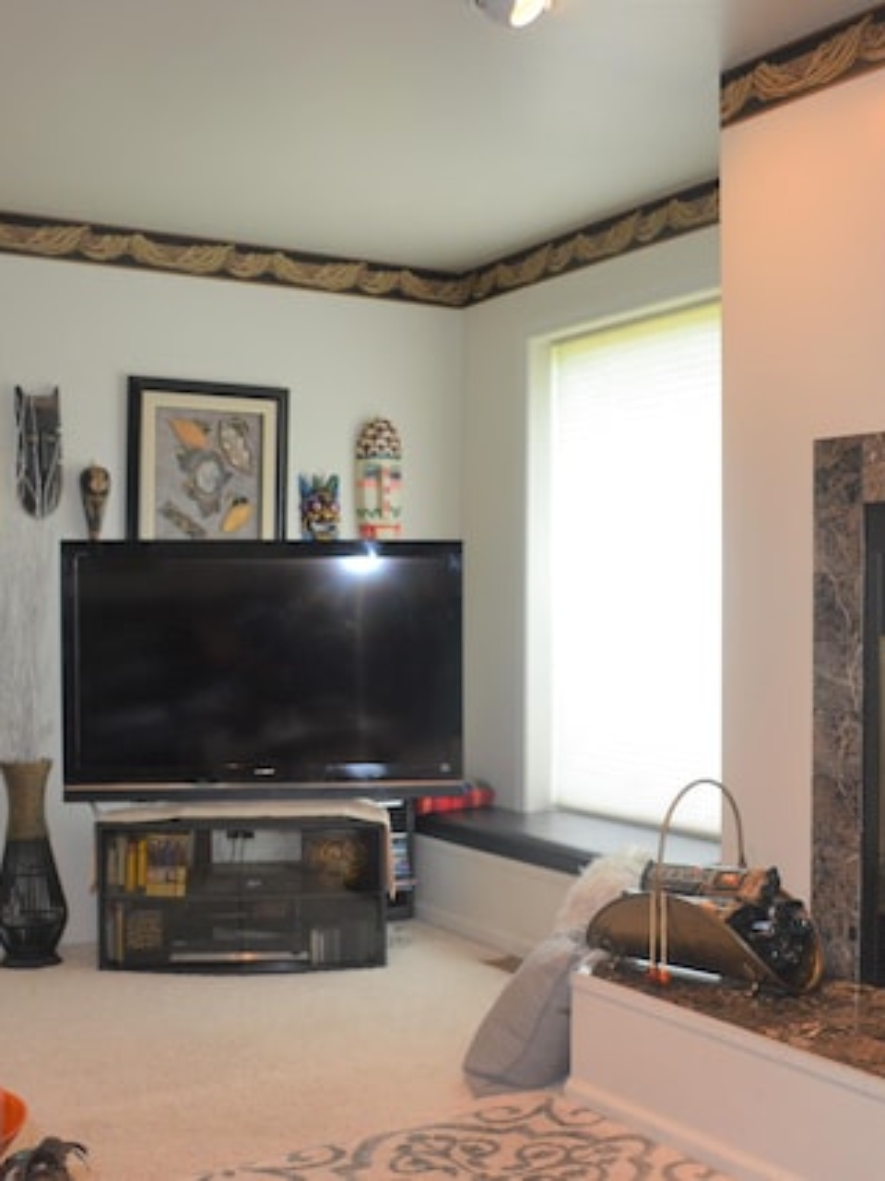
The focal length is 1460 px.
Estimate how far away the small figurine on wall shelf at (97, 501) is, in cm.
493.4
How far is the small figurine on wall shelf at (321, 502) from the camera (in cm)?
532.4
